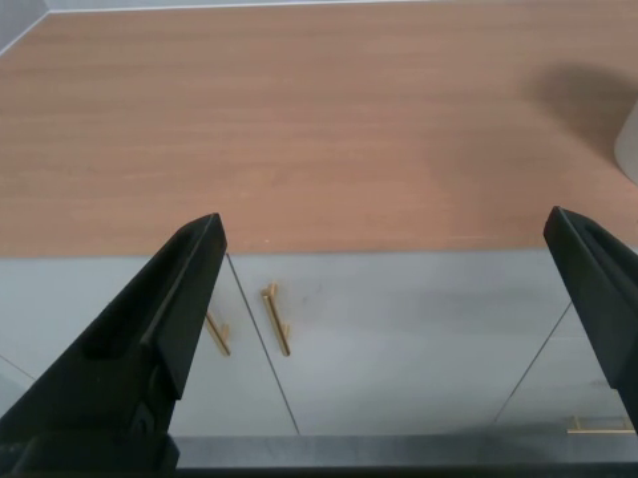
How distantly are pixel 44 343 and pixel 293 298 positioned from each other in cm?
40.8

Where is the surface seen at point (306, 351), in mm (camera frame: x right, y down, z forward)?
(-17, 173, 665)

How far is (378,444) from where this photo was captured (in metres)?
1.063

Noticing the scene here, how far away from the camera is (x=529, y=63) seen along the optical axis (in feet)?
2.169

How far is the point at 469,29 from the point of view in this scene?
0.756m

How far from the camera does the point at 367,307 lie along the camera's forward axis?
546 mm

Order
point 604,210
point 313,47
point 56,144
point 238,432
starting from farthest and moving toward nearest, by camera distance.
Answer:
point 238,432
point 313,47
point 56,144
point 604,210

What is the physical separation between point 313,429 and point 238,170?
0.752 meters

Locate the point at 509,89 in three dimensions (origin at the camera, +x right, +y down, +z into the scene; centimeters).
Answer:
(27.8, -21.8, 60.5)

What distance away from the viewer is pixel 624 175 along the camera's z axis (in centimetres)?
46.3

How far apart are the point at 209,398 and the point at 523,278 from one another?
2.131ft

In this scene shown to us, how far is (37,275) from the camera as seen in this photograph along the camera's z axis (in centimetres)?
50.3

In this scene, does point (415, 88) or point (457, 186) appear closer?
point (457, 186)

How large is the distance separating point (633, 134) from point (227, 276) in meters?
0.479

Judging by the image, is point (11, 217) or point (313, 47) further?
point (313, 47)

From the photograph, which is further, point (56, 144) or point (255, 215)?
point (56, 144)

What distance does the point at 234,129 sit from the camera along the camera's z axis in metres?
0.564

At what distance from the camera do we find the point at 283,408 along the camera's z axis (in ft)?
2.938

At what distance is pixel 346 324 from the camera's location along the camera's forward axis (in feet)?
1.923

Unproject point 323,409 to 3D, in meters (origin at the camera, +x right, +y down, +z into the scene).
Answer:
(0.012, 0.360, 0.903)

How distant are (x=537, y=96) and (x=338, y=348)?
0.470 metres

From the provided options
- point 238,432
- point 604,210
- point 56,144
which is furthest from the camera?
point 238,432

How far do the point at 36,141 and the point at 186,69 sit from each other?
0.236 meters
